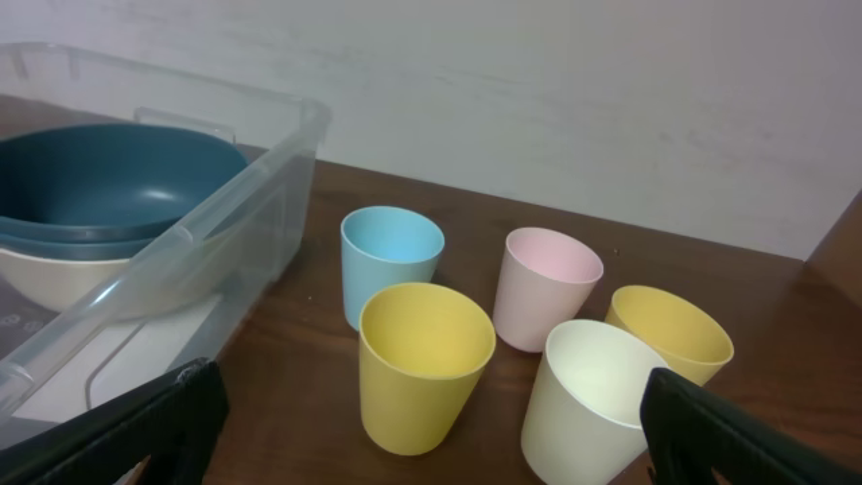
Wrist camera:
1. Sweeping your eyes across from the right edge, would the container seen at column 229, row 249 be seen before or after the midpoint?
after
2. If the container seen at column 229, row 249 were pushed to the left in the image, would it end up nearer the photo's centre?
no
